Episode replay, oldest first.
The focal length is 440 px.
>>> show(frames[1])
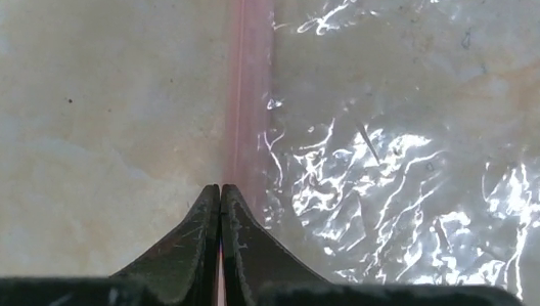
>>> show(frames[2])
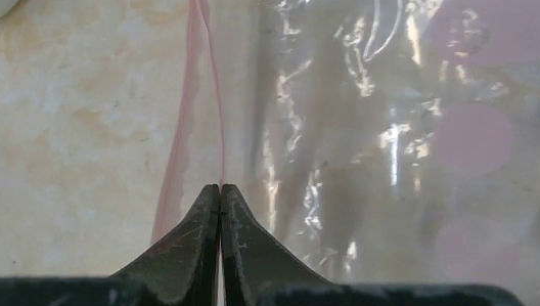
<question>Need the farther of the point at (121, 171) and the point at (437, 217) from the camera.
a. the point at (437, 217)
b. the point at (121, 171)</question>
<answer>b. the point at (121, 171)</answer>
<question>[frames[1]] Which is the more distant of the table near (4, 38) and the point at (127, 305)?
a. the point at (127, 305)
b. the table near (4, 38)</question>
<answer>b. the table near (4, 38)</answer>
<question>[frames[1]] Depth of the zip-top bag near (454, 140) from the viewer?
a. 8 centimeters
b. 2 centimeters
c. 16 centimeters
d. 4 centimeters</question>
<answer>c. 16 centimeters</answer>
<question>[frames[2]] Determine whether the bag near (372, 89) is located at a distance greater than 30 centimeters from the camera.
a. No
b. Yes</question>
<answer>a. No</answer>
